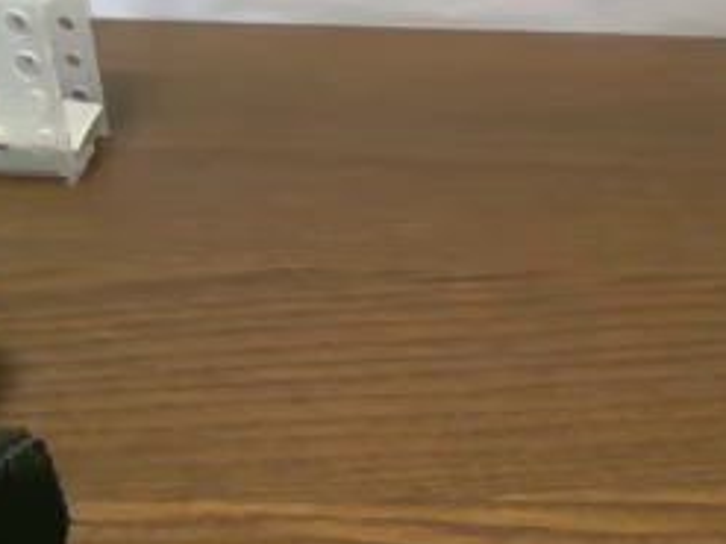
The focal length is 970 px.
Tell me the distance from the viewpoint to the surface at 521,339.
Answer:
14.9 in
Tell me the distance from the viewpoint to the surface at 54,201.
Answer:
18.4 in
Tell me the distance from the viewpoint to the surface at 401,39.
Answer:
24.1 in
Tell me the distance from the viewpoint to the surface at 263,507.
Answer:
12.6 in
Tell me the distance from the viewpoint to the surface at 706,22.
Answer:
23.7 in
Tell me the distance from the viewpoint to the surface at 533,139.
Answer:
20.0 in
